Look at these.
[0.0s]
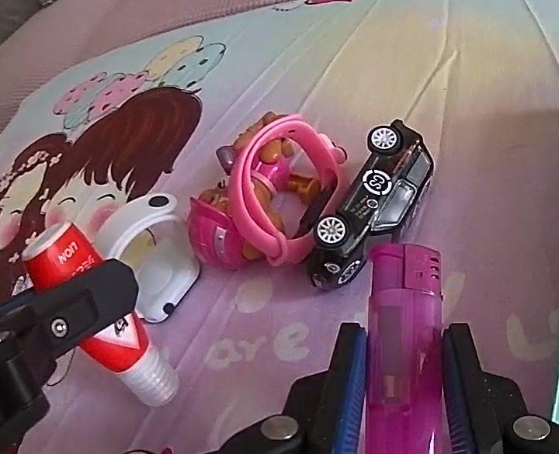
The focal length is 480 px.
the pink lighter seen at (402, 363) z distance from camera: 11.5 centimetres
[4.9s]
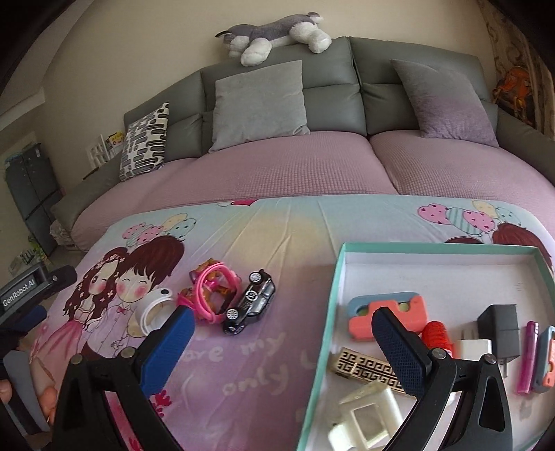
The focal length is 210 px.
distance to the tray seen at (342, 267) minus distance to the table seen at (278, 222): -10.3 centimetres
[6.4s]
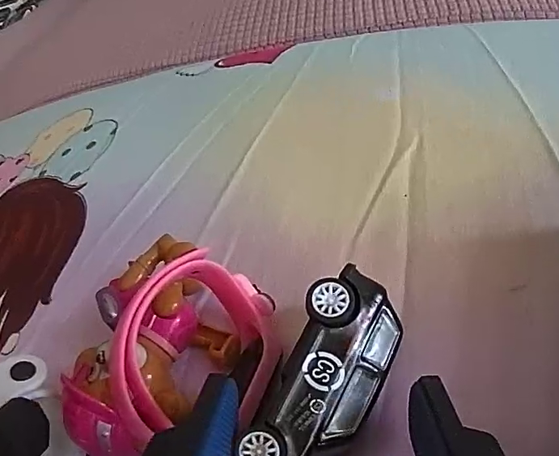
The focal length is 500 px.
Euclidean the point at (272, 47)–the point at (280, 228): 17.8 centimetres
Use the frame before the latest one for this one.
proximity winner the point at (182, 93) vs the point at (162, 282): The point at (162, 282)
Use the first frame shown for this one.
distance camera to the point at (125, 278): 15.2 centimetres
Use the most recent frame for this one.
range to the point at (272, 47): 32.3 centimetres
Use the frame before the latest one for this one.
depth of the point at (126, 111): 109.1 centimetres
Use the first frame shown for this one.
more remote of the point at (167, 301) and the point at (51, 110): The point at (51, 110)
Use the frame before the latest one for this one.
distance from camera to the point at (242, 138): 72.8 centimetres
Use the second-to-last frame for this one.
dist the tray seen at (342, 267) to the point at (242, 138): 70.3 centimetres
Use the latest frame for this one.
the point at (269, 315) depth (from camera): 15.8 centimetres
